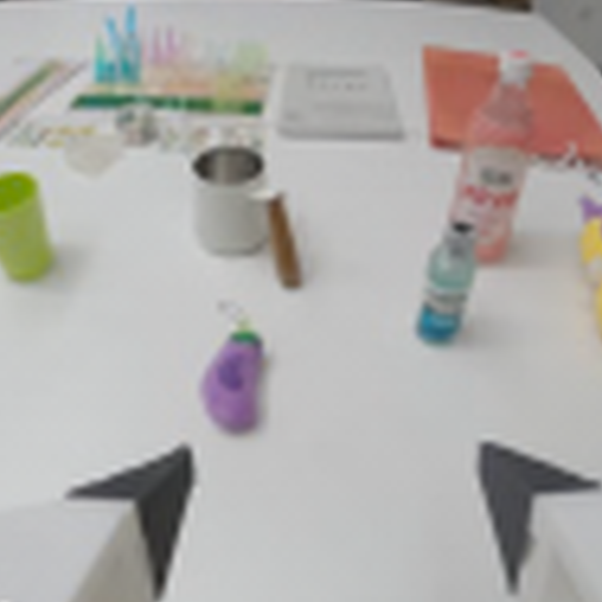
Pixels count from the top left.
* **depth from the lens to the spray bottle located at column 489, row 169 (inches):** 19.0
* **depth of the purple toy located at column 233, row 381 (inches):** 17.1
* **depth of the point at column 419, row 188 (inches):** 26.1
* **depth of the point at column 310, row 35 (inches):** 41.1
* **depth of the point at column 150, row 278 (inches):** 21.2
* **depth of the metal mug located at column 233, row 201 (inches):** 20.4
